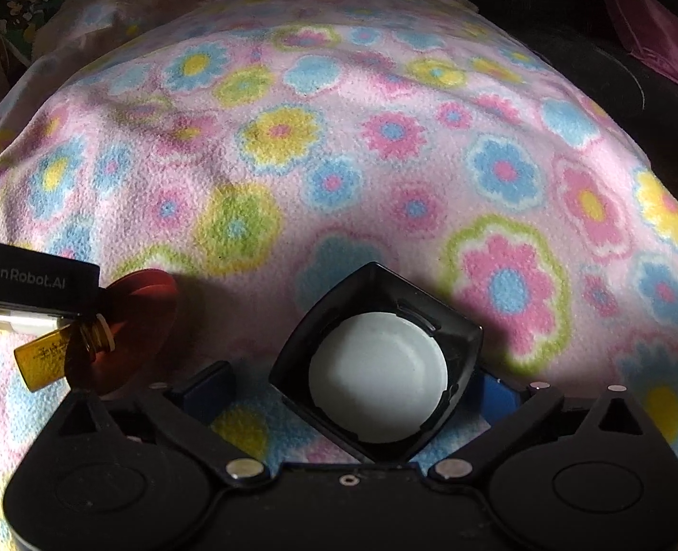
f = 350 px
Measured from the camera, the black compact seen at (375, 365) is 12.1 cm away.
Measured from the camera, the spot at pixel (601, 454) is 4.9 cm away.
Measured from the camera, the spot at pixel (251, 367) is 14.5 cm away.
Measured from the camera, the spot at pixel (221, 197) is 19.0 cm away.
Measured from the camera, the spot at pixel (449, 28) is 36.5 cm away.
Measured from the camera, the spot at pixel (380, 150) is 19.5 cm away.
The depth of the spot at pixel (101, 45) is 37.9 cm.
